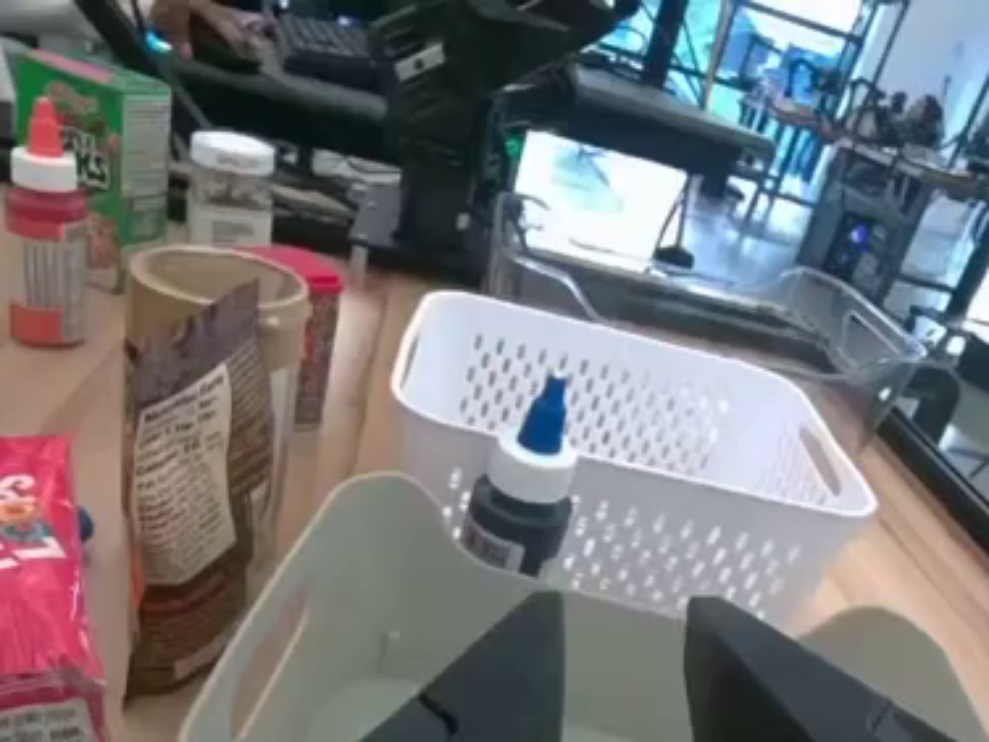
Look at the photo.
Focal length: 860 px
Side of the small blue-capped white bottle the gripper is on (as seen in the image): right
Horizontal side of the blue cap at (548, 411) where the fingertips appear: right
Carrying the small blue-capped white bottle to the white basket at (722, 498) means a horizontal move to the right in the frame.
